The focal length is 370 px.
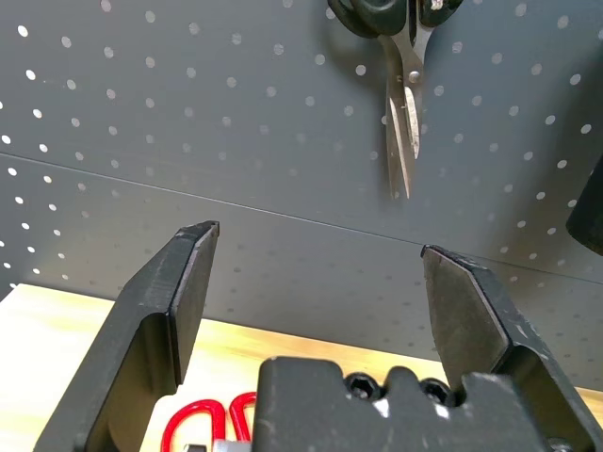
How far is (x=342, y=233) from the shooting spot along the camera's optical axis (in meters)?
0.274

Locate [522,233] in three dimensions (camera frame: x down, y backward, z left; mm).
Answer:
(2, -268, -167)

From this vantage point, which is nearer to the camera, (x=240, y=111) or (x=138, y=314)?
(x=138, y=314)

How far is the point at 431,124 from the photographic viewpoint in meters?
0.223

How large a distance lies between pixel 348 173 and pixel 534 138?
11.8 centimetres

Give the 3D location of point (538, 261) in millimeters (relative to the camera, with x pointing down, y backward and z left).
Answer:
(25, -282, -188)

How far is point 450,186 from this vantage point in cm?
24.6

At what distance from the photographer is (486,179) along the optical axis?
0.244 m

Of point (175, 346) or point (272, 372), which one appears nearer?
point (272, 372)

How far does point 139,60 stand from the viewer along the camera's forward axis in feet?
0.692

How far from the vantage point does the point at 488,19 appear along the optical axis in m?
0.188

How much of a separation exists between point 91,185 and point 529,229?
0.318 metres

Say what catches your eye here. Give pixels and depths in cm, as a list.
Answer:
- red-handled scissors (210, 424): 25.4 cm
- pegboard (188, 141): 23.8 cm
- black cup (588, 218): 17.1 cm
- black-handled scissors (404, 113): 20.4 cm

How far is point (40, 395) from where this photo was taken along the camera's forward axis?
251 millimetres

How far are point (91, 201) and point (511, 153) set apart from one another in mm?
292

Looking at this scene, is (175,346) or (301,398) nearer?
(301,398)

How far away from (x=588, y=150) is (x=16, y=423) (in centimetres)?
40.3

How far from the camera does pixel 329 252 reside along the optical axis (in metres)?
0.285
